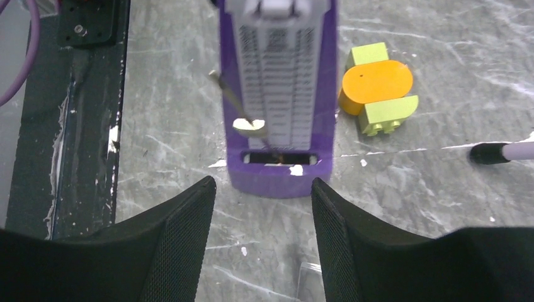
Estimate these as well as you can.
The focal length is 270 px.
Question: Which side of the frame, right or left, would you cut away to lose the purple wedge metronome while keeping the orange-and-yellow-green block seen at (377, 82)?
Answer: Left

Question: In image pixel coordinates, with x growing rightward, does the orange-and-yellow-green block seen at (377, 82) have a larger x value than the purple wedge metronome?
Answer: Yes

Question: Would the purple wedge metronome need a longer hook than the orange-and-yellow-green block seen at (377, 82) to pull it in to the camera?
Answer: No

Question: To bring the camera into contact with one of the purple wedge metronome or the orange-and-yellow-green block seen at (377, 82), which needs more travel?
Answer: The orange-and-yellow-green block

